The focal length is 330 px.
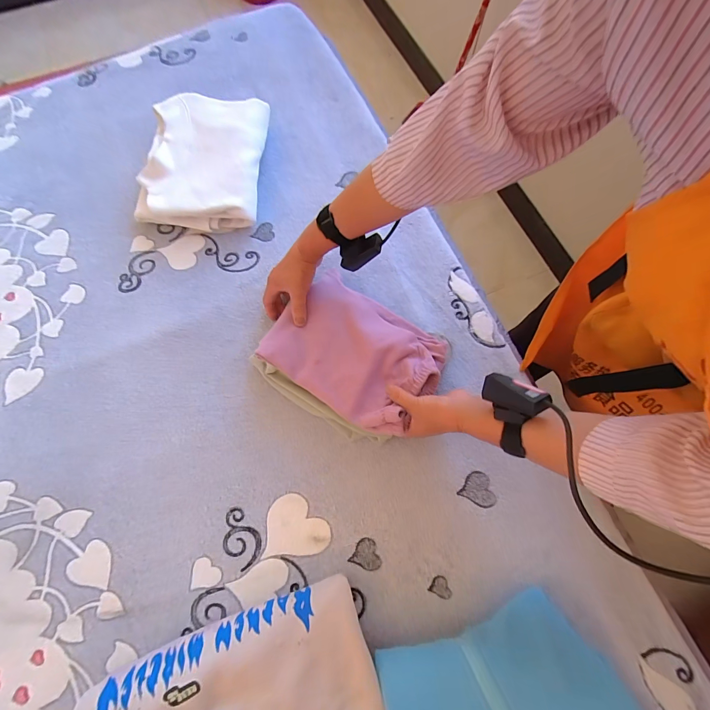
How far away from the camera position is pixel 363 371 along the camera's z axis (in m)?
0.506

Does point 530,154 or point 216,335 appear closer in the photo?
point 530,154

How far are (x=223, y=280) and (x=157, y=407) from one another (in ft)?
0.838

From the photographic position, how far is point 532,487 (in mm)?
508

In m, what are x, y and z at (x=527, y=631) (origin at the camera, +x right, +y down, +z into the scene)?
(0.225, 0.359, 0.427)

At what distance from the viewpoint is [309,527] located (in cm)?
50.9

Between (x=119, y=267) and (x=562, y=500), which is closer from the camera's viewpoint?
(x=562, y=500)

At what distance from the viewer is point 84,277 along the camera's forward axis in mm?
630

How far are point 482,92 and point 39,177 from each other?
878mm

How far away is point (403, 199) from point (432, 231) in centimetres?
28.9

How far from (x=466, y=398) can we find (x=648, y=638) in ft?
1.376

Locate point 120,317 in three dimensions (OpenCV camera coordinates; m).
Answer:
(-0.428, -0.068, 0.601)

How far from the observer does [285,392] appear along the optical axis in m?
0.554

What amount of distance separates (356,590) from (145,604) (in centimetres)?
30.7

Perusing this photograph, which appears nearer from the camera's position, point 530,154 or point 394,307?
point 530,154

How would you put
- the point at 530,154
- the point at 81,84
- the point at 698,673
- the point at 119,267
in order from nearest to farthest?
the point at 530,154
the point at 698,673
the point at 119,267
the point at 81,84

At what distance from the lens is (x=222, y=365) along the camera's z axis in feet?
1.894

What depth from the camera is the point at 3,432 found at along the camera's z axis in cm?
53.9

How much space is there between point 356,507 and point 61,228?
780mm

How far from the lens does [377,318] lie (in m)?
0.554

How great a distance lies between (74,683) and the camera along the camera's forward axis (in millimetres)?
446

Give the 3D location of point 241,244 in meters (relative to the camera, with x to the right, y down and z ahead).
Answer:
(-0.225, -0.220, 0.652)

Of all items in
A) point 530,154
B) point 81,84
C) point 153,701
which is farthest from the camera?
point 81,84
